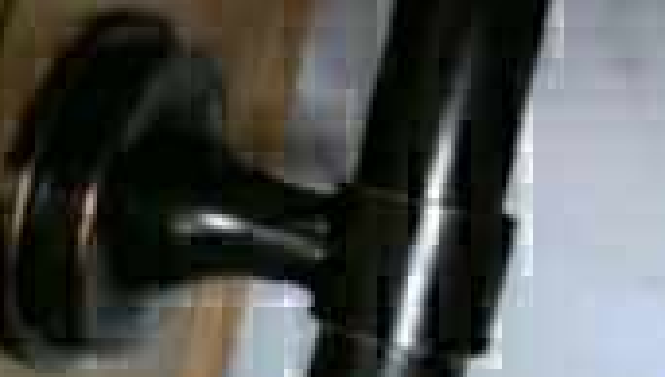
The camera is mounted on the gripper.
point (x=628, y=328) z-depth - 227 millimetres.
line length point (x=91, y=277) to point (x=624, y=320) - 122 millimetres.
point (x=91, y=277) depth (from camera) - 139 millimetres.
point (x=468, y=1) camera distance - 136 millimetres.
